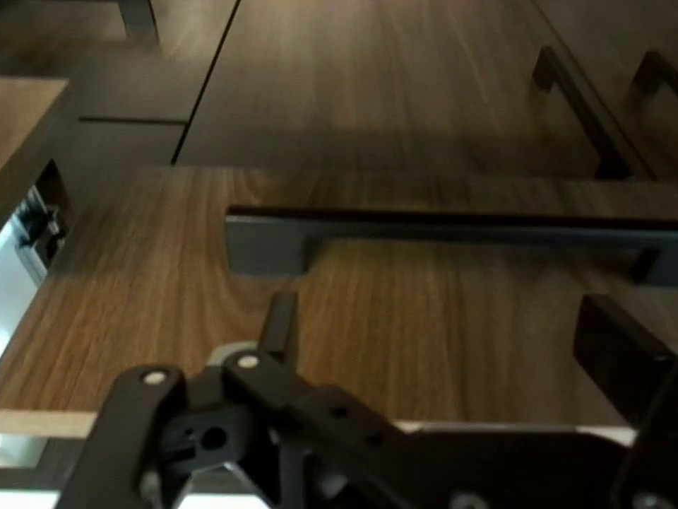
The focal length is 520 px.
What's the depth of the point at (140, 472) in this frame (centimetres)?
8.2 cm.
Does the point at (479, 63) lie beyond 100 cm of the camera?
no
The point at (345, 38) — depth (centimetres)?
It's 60.5 cm away.
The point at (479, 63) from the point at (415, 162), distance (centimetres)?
Approximately 21.2 cm.
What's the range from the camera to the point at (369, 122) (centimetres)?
Somewhere near 48.3 cm.
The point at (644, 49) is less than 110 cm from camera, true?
yes
